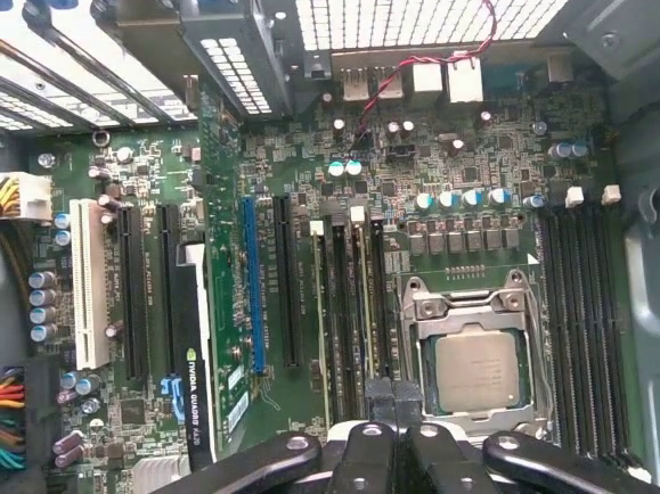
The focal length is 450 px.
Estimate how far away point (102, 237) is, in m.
0.24
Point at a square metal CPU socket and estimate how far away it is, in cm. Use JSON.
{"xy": [477, 365], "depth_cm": 23.7}
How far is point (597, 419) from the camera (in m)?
0.24
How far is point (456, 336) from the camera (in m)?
0.24
